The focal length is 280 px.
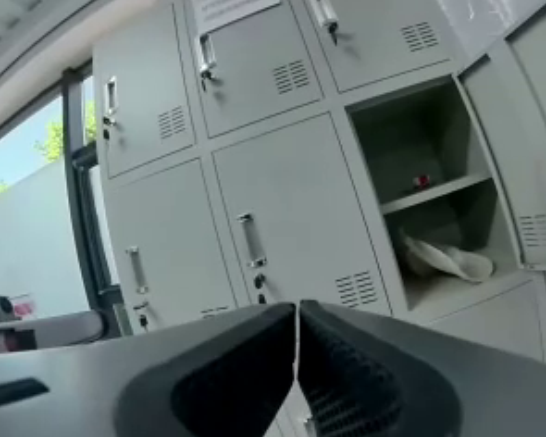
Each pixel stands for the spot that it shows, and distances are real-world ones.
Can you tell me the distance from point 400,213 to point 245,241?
0.562m

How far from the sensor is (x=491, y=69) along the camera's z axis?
364 mm

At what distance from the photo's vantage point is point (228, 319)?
0.096 metres

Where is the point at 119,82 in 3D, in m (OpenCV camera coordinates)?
(-0.419, -0.345, 0.642)

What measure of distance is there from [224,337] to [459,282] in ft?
2.000

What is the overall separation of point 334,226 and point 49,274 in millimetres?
2152

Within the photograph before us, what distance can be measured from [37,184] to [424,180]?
2.422 meters

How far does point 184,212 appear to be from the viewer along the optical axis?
60.1 centimetres

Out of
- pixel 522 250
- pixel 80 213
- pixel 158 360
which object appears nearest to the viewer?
pixel 158 360

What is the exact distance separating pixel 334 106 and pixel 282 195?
206 millimetres

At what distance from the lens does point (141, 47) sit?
0.623 meters

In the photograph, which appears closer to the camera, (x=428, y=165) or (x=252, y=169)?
(x=252, y=169)

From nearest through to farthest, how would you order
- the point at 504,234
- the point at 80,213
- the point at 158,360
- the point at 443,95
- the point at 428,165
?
the point at 158,360
the point at 504,234
the point at 443,95
the point at 428,165
the point at 80,213

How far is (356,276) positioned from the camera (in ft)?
1.706

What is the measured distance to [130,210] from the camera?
63.8cm

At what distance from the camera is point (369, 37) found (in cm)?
48.5

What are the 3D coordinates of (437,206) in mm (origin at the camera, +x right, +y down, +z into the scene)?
(541, -24, 835)

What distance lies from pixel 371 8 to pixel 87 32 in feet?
5.771

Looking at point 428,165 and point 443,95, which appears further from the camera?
point 428,165

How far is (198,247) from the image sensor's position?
59.5 cm

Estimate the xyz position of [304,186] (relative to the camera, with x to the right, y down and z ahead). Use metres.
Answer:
(0.061, -0.062, 0.535)

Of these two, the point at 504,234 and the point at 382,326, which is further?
the point at 504,234

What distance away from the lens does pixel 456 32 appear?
0.437m
